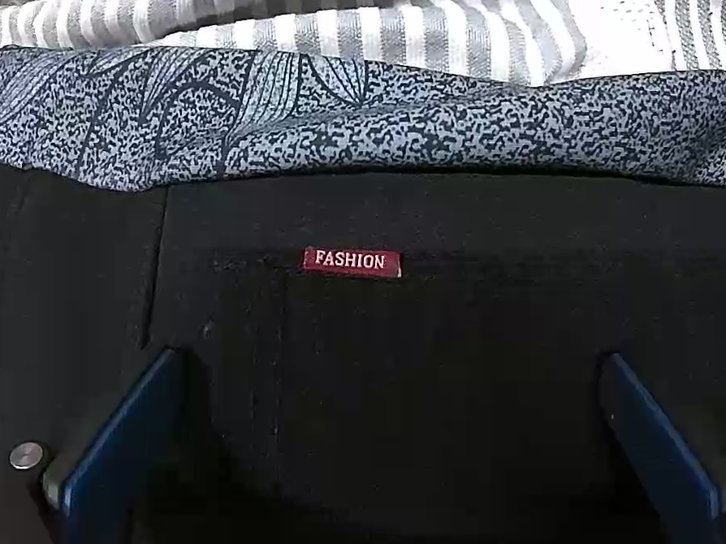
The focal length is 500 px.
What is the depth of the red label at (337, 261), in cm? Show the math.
Actual size ~ 2.5 cm
Endpoints: (303, 260), (400, 265)
Size in pixels = sqrt((400 - 303)**2 + (265 - 260)**2) = 97 px
Depth = focal length * actual size / size in pixels = 500 * 2.5 / 97 = 12.9 cm
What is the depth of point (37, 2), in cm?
18.5
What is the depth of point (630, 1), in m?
0.176
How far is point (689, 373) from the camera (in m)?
0.112
